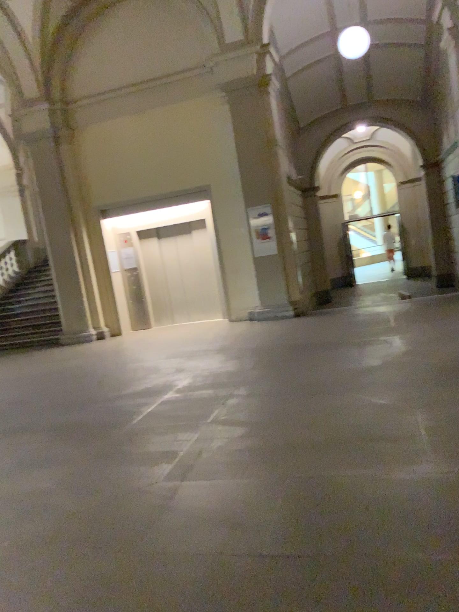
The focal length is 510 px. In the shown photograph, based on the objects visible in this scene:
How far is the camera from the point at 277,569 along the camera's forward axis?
2088mm

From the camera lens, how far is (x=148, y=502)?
2846mm

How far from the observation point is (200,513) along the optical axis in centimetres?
262

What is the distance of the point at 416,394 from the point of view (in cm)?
390

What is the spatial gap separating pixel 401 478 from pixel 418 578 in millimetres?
791

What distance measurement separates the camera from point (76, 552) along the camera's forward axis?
2.45 meters

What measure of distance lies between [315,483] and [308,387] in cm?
188

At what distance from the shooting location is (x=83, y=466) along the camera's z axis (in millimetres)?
3533

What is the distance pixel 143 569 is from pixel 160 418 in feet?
7.08

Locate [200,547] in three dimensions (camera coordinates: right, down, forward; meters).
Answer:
(-0.14, 1.11, 2.32)

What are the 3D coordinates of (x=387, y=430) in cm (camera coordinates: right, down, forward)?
(103, 83, 333)

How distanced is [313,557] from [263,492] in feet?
2.09

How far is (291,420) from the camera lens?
150 inches

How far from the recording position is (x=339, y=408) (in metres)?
3.90

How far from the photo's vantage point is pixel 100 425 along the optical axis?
4.40 meters

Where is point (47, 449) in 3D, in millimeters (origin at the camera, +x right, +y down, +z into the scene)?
(-1435, 1142, 3982)
